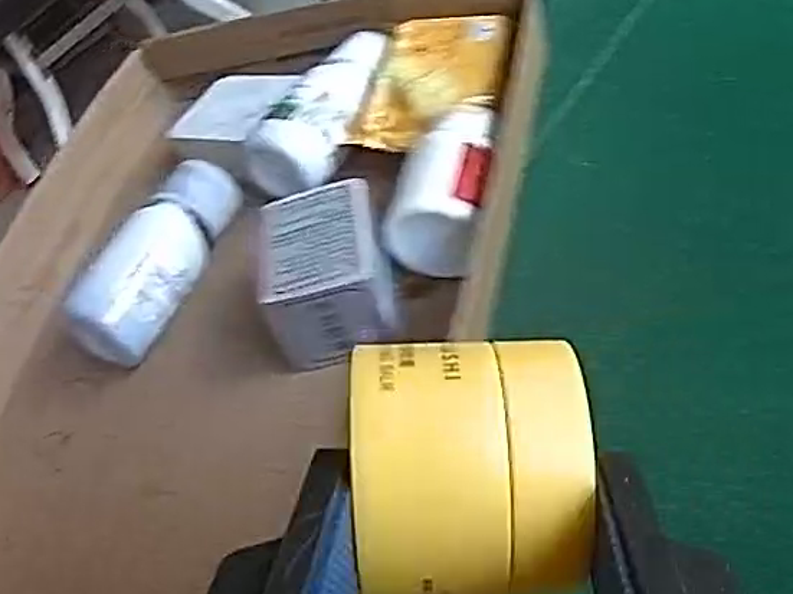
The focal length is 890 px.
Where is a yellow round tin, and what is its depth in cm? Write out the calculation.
Location: (471, 472)
Endpoints: (349, 480), (596, 465)
Size in the image = sqrt((596 - 349)**2 + (480 - 465)**2) = 247 px
Actual size ~ 3.2 cm
Distance from the camera = focal length * actual size / size in the image = 890 * 3.2 / 247 = 11.5 cm
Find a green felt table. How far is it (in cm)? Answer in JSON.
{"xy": [773, 19], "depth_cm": 35.1}
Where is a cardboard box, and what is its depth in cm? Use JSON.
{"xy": [10, 508], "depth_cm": 27.7}
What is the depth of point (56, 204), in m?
0.360
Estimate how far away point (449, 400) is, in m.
0.118
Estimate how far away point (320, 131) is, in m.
0.330
